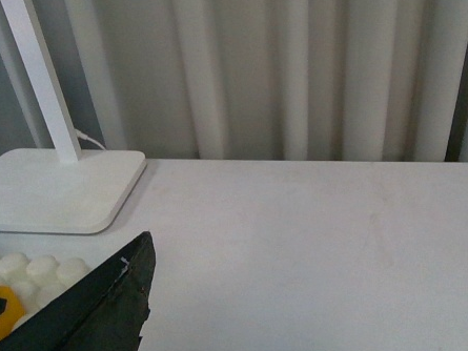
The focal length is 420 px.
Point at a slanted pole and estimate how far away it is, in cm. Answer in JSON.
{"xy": [19, 18], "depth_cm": 46.3}
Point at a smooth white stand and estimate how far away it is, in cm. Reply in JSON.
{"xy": [47, 188], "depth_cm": 51.9}
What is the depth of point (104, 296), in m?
0.076
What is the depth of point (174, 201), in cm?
51.9
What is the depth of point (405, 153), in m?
0.657
